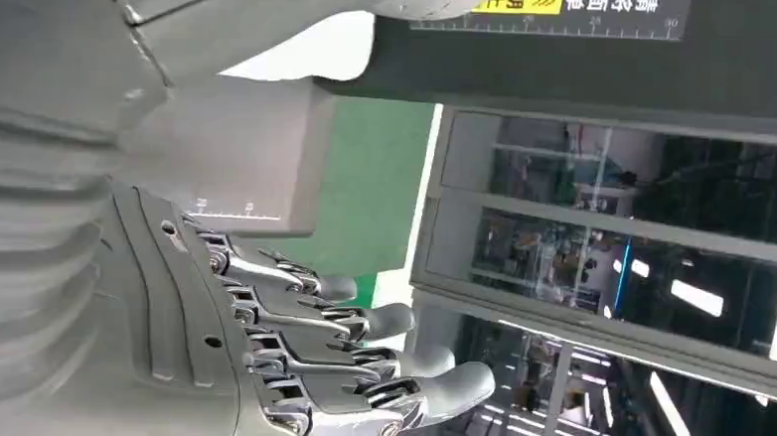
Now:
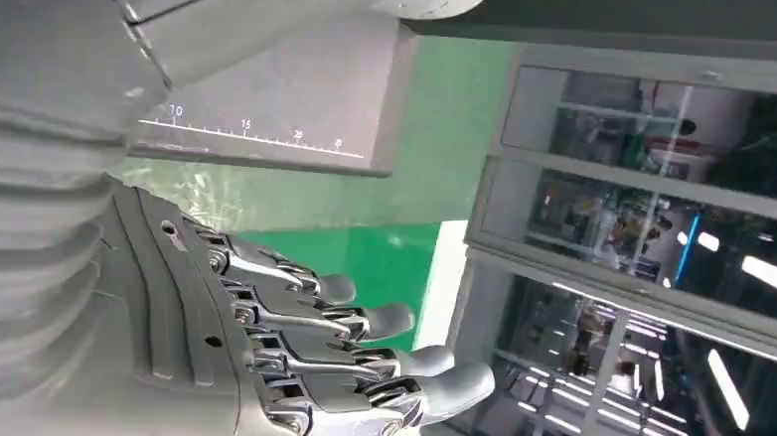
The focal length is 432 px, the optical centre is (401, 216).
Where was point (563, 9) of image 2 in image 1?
[467, 75]
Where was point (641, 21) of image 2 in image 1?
[535, 87]
